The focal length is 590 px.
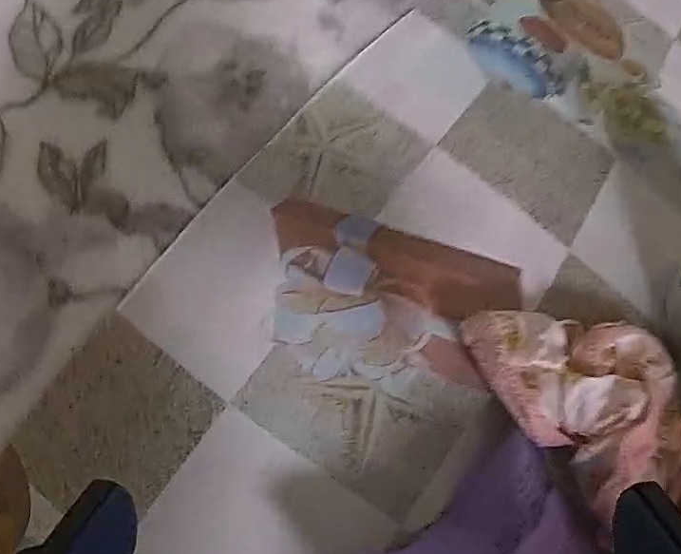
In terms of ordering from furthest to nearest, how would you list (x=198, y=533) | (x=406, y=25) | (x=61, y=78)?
(x=406, y=25)
(x=61, y=78)
(x=198, y=533)

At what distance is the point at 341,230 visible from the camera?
204 millimetres

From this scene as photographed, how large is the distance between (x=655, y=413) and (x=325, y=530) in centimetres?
11.6

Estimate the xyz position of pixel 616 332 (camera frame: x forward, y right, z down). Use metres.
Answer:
(0.184, 0.095, 0.018)

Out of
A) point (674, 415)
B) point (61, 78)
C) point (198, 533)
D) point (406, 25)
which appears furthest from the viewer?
point (406, 25)

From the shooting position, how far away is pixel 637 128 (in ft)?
0.824

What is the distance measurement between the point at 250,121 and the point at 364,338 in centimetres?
9.3

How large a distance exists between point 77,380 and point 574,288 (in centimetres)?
18.2

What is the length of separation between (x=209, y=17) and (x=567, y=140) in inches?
6.49

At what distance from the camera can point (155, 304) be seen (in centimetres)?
18.4

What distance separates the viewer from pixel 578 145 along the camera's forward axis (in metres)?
0.239

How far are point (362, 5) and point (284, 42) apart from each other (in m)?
0.045

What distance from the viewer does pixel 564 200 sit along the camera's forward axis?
0.226 metres

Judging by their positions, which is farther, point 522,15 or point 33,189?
point 522,15

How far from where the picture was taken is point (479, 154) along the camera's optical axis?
227 millimetres

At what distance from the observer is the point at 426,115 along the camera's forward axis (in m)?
0.229

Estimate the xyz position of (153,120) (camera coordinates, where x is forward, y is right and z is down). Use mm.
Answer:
(209, -71, -60)

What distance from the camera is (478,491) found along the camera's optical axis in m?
0.169

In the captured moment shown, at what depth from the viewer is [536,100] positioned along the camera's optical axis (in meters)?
0.244

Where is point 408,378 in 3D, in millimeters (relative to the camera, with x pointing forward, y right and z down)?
(189, 23, 33)

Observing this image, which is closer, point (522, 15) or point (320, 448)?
point (320, 448)

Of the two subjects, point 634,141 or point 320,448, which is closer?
point 320,448

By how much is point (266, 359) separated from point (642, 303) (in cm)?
15.2
